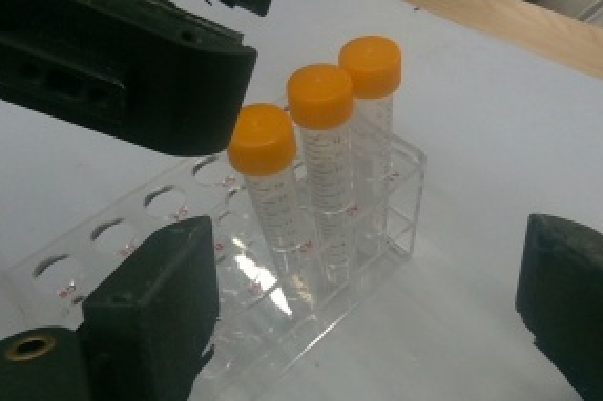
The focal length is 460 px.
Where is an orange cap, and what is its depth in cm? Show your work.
Location: (263, 139)
Edges: (261, 103), (261, 175)
Size in the image = 175 - 103 = 72 px
Real size ≈ 2.2 cm
Distance = focal length × real size / size in the image = 460 × 2.2 / 72 = 14.1 cm
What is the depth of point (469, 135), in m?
0.30
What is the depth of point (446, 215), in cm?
26.3
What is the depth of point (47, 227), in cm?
27.5
